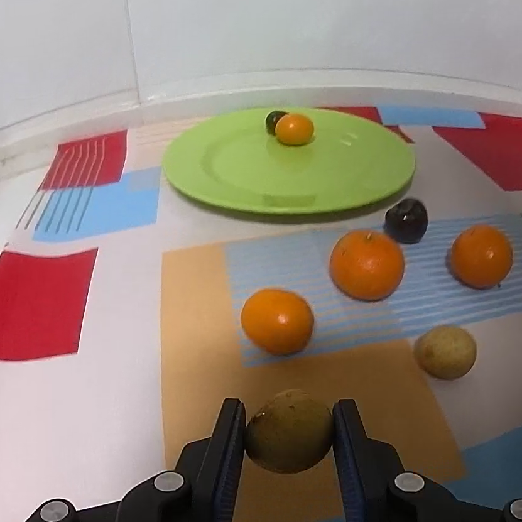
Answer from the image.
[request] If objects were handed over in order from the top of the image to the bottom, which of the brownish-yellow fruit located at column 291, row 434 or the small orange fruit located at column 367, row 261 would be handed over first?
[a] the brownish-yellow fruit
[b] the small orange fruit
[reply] [b]
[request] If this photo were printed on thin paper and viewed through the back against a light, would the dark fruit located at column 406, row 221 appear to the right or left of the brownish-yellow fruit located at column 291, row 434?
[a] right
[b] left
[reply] [b]
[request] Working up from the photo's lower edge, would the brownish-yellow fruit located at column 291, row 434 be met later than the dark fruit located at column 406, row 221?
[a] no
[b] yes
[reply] [a]
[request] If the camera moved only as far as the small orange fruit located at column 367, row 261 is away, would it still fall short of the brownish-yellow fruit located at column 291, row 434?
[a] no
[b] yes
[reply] [a]
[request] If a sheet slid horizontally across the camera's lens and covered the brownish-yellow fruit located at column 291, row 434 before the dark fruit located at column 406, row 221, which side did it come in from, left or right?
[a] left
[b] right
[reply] [a]
